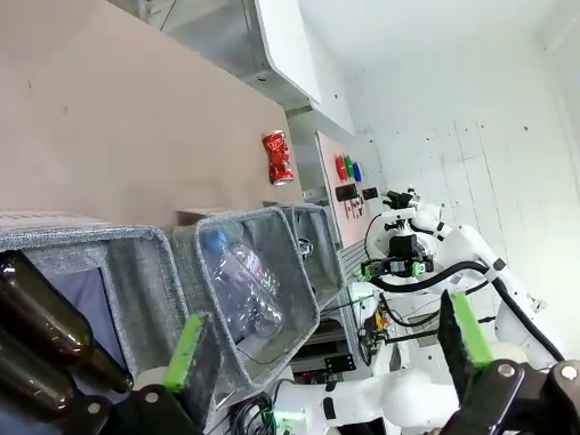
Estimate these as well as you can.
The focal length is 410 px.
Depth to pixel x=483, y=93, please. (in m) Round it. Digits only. 3.3
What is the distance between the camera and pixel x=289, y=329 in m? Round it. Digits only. 0.7
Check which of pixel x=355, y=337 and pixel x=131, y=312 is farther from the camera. pixel x=355, y=337
